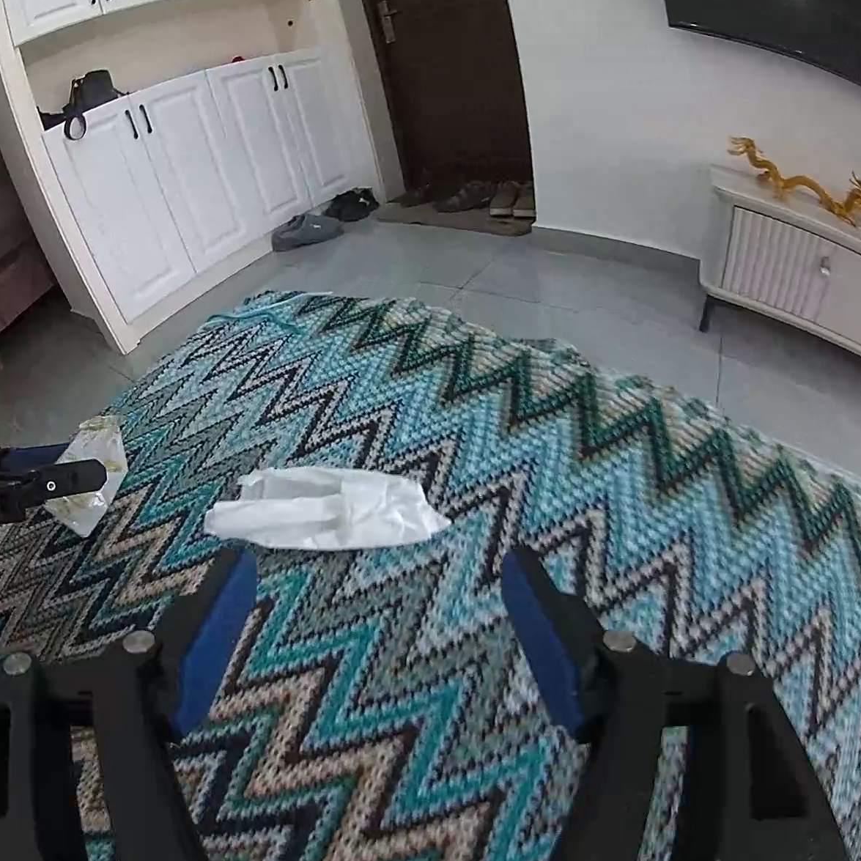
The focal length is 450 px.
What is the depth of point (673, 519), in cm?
17.2
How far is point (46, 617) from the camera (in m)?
0.199
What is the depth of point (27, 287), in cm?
227.9
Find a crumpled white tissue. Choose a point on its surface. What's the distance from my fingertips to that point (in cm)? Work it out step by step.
Where the fingertips would meet: at (383, 556), depth ≈ 12.9 cm
Crumpled white tissue: at (327, 508), depth ≈ 20.0 cm
Forward = object depth − fingertip depth = 20.0 − 12.9 = 7.1 cm
Right of the fingertips ≈ -2.4 cm
Down from the fingertips ≈ -0.3 cm
Straight-line distance = √(forward² + right² + down²) = √(7.1² + (-2.4)² + (-0.3)²) = 7.5 cm
